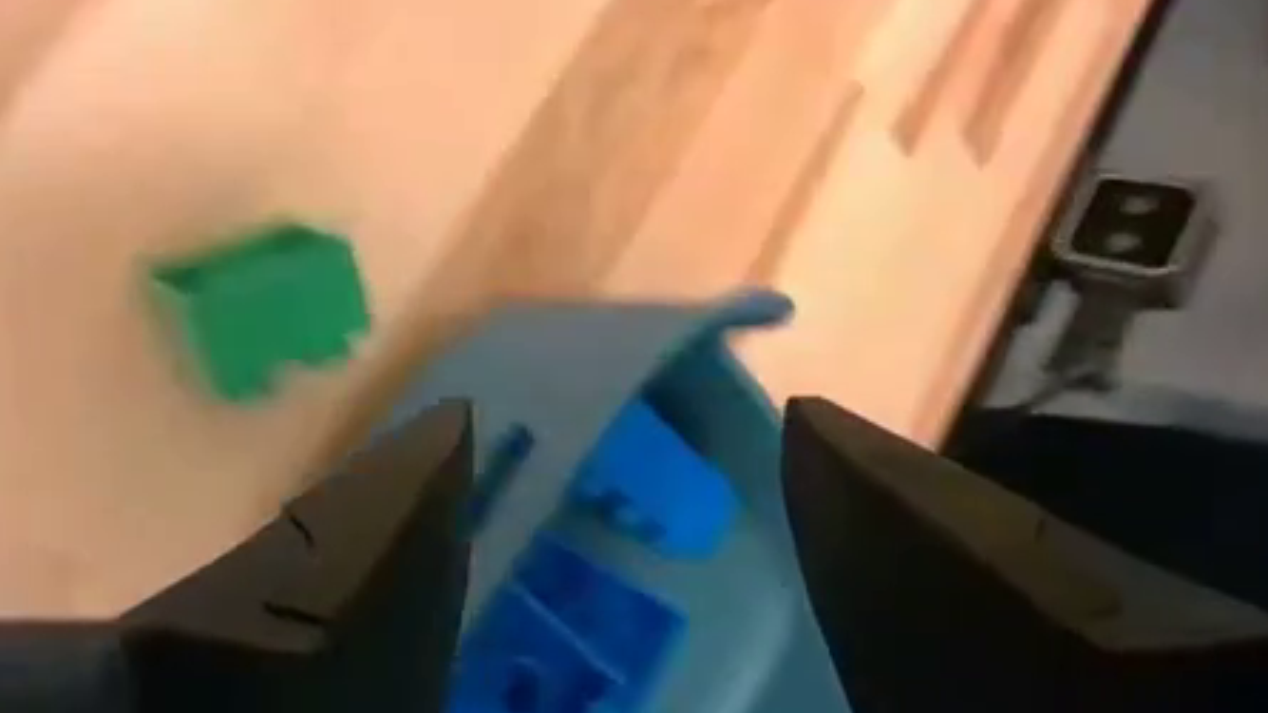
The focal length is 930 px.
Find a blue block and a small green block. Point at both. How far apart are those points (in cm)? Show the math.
Blue block: at (653, 489), depth ≈ 21.8 cm
Small green block: at (260, 295), depth ≈ 15.8 cm
Gap in the image plane ≈ 8.8 cm
Depth gap = 21.8 − 15.8 = 6.0 cm
Distance = √(gap in the image plane² + depth gap²) = √(8.8² + 6.0²) = 10.7 cm
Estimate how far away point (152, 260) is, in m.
0.18
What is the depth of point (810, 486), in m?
0.10
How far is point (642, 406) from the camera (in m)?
0.21
